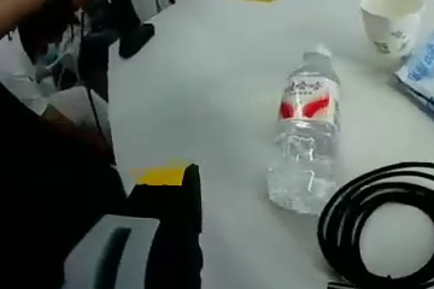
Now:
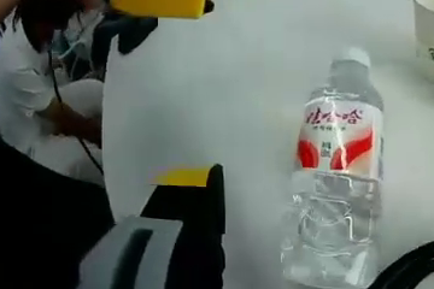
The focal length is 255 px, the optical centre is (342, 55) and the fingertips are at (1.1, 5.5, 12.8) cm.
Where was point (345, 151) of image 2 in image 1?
[311, 106]
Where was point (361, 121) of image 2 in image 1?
[321, 88]
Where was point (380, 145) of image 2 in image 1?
[335, 105]
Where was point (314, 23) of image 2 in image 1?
[289, 28]
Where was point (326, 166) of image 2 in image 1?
[298, 116]
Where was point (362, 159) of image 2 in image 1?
[322, 112]
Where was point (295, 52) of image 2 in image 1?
[275, 50]
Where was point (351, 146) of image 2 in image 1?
[315, 103]
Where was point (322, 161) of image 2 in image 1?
[296, 113]
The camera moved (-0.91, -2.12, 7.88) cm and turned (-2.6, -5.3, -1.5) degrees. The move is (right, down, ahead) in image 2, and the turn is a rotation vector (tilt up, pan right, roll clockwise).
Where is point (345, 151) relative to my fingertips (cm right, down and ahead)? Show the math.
In image 1: (311, 106)
Lens distortion: small
Without the rotation = (311, 106) rotated by (2.6, 5.3, 1.5) degrees = (334, 93)
Disparity in y = 93 - 151 = -58 px
Pixels from centre = 93 - 55 = 38 px
Depth = (focal length · move down - pixels from centre · move ahead) / disparity = (255 · (-2.12) - 38 · 7.88) / (-58) = (-540.6 - 299.44) / (-58) = -840.04 / (-58) = 14.5 cm
Right of the camera ≈ 0.2 cm
Down from the camera ≈ 5.8 cm
Offset = (right, down, depth) - fingertips = (0.2, 5.8, 14.5) - (1.1, 5.5, 12.8) = (-0.9, 0.3, 1.7) cm
Between the fingers? no
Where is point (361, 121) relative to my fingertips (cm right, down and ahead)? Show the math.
In image 1: (321, 88)
Lens distortion: small
Without the rotation = (321, 88) rotated by (2.6, 5.3, 1.5) degrees = (344, 76)
Disparity in y = 76 - 121 = -45 px
Pixels from centre = 76 - 55 = 21 px
Depth = (focal length · move down - pixels from centre · move ahead) / disparity = (255 · (-2.12) - 21 · 7.88) / (-45) = (-540.6 - 165.48) / (-45) = -706.08 / (-45) = 15.7 cm
Right of the camera = (x - centre x) · depth / focal length = (361 - 342) · 15.7 / 255 = 1.2 cm
Down from the camera = (y - centre y) · depth / focal length = (121 - 55) · 15.7 / 255 = 4.1 cm
Offset = (right, down, depth) - fingertips = (1.2, 4.1, 15.7) - (1.1, 5.5, 12.8) = (0.1, -1.4, 2.9) cm
Between the fingers? no
